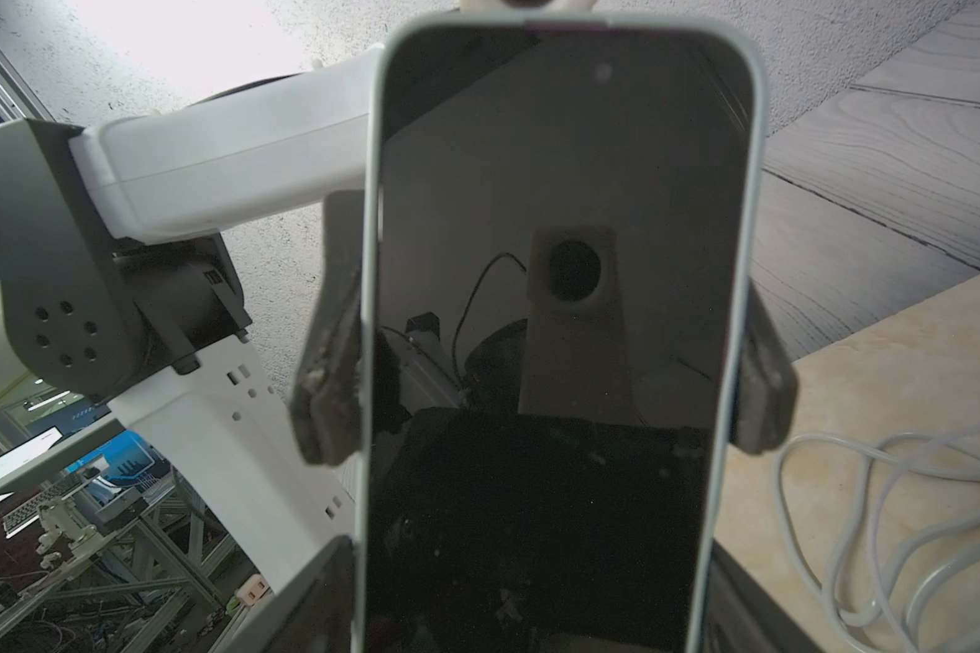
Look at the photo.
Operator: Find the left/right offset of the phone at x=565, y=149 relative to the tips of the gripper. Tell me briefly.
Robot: Approximately 0.006 metres right.
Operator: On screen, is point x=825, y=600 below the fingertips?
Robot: Yes.
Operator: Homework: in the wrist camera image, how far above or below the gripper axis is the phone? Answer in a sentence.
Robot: Move 0.078 metres up.
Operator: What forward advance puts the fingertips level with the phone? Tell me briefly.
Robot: 0.009 metres forward.
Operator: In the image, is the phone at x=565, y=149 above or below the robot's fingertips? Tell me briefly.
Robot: In the image, the phone at x=565, y=149 is above the robot's fingertips.
